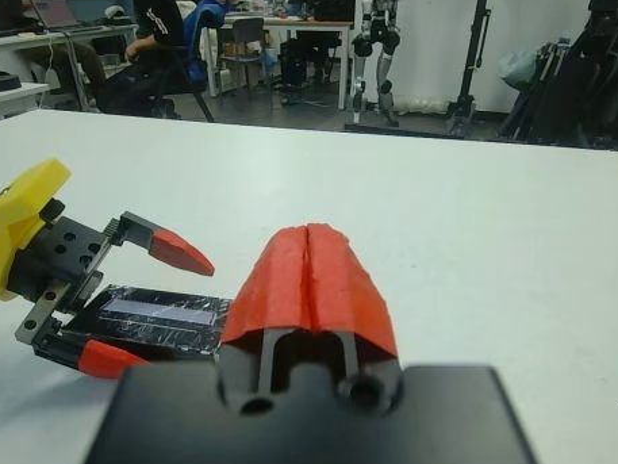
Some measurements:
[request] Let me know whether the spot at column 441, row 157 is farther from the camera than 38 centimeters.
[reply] Yes
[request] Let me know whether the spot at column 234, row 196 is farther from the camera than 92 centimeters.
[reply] No
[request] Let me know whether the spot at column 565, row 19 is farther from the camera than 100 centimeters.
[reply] Yes
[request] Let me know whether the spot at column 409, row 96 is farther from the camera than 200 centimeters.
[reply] Yes
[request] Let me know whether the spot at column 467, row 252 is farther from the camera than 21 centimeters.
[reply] Yes
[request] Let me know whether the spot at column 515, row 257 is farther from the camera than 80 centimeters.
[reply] No
